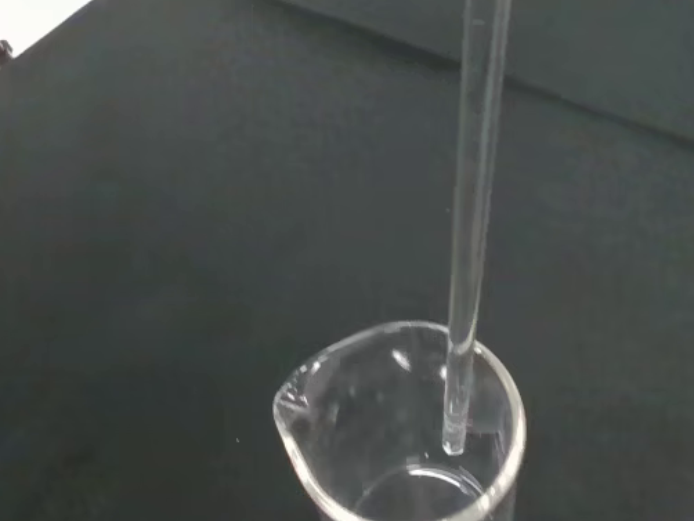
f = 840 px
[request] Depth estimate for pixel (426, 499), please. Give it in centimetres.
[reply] I'd say 32.1 cm.
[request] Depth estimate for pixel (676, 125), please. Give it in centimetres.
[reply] I'd say 43.2 cm.
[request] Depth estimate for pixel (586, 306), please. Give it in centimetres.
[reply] I'd say 37.0 cm.
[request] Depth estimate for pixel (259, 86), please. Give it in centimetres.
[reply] I'd say 49.3 cm.
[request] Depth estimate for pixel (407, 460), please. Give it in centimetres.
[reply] I'd say 31.6 cm.
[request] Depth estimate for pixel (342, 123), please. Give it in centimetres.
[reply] I'd say 46.5 cm.
